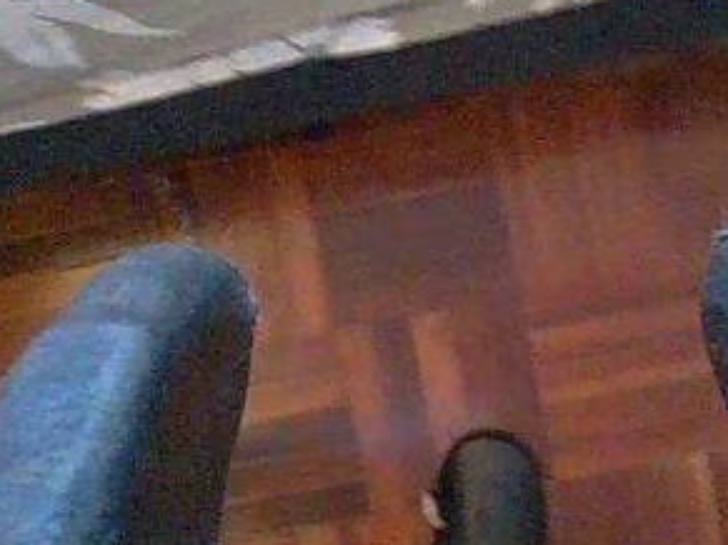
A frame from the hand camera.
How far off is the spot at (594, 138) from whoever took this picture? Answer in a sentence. From the lens, the spot at (594, 138) is about 0.675 meters away.
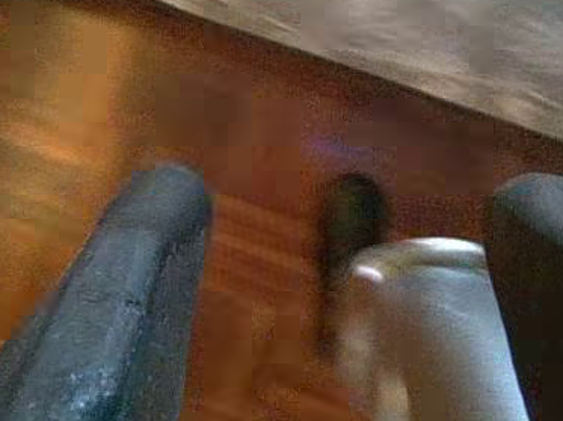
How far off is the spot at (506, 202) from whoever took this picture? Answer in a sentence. From the lens, the spot at (506, 202) is about 0.097 meters away.
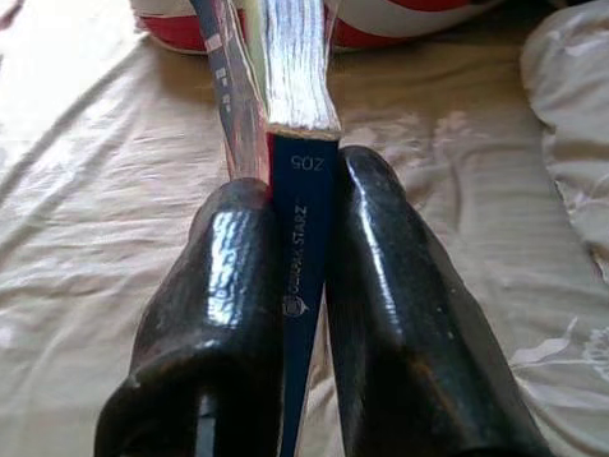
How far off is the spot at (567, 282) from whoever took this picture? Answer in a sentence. From the lens, the spot at (567, 282) is about 0.480 meters away.
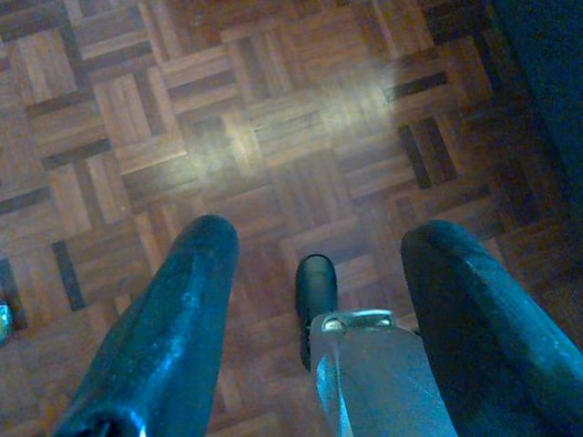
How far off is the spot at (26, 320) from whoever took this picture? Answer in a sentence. From the lens, the spot at (26, 320) is about 0.650 meters away.
